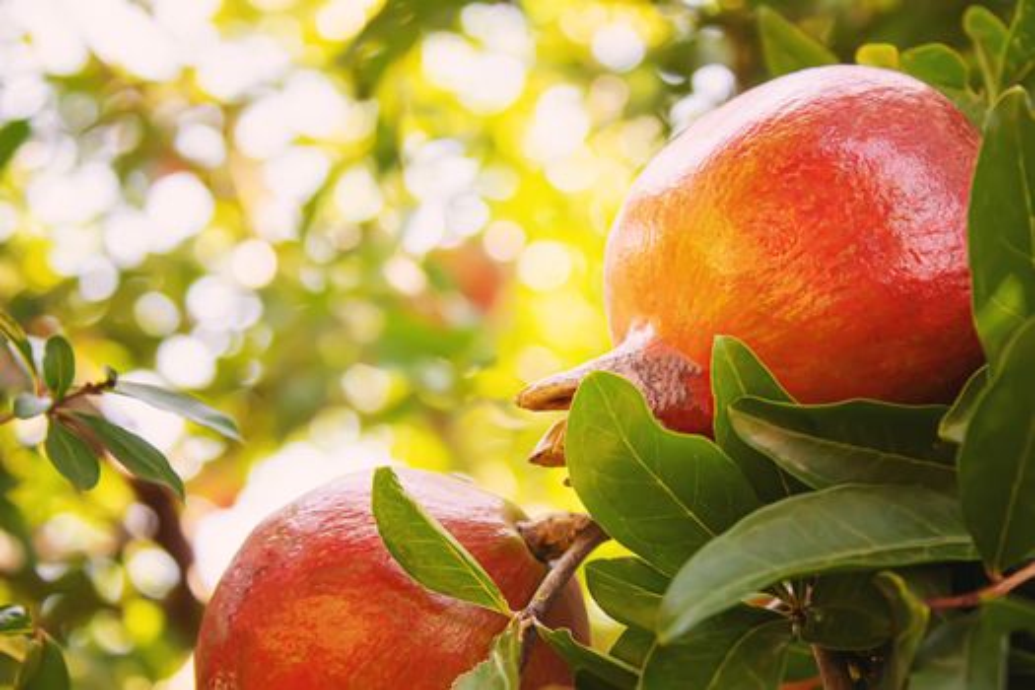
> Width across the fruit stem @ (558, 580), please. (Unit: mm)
About 5 mm.
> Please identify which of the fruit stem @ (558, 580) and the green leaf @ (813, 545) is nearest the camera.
The green leaf is closest.
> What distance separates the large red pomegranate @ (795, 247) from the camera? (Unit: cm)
The camera is 40.8 cm from the large red pomegranate @ (795, 247).
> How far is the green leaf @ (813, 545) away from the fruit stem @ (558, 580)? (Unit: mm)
They're about 87 mm apart.
